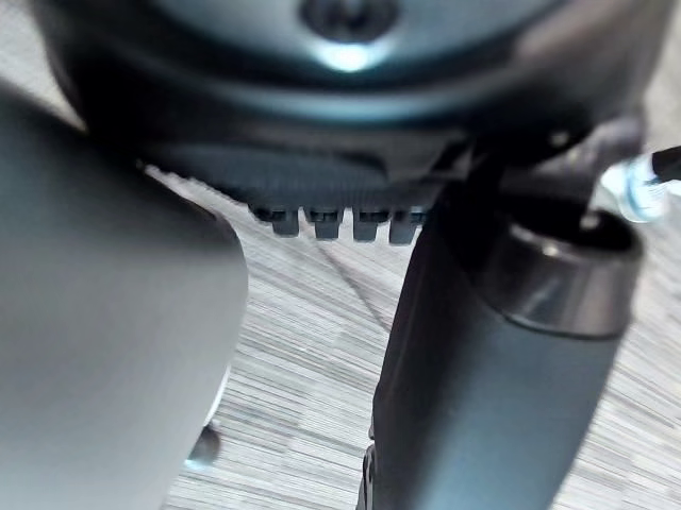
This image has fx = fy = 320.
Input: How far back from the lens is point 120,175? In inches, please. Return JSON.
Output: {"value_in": 2.8}
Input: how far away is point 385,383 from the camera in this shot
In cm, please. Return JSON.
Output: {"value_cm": 6.8}
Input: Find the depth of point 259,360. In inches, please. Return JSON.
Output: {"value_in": 22.0}
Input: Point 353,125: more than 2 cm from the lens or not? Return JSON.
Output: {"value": true}
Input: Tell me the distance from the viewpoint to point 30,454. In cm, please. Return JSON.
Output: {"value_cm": 5.2}
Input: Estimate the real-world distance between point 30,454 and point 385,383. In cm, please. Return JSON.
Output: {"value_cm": 6.4}
